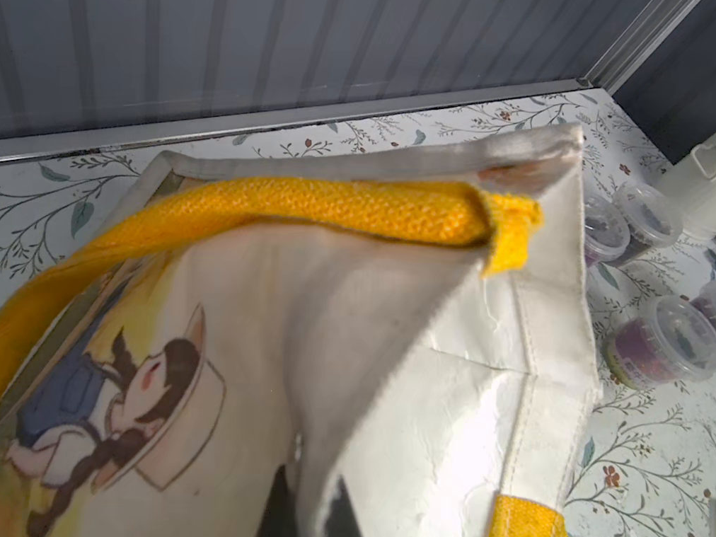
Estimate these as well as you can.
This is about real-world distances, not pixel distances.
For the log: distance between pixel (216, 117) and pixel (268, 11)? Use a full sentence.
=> The real-world distance between pixel (216, 117) and pixel (268, 11) is approximately 11.3 cm.
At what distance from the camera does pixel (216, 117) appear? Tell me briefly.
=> The distance from the camera to pixel (216, 117) is 46.5 cm.
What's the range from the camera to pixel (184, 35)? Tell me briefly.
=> The camera sees pixel (184, 35) at a depth of 38.7 cm.
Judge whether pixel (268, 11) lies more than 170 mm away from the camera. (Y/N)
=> Y.
